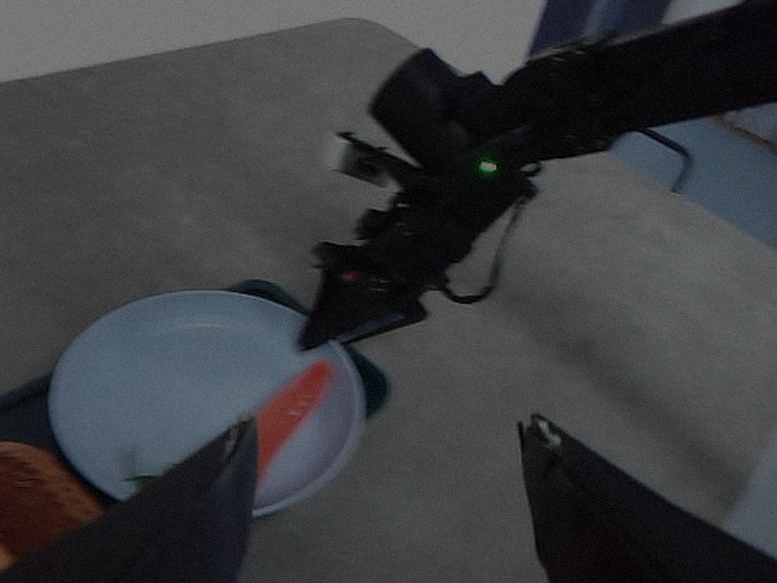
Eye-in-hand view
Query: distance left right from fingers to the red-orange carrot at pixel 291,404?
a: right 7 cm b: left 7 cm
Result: b
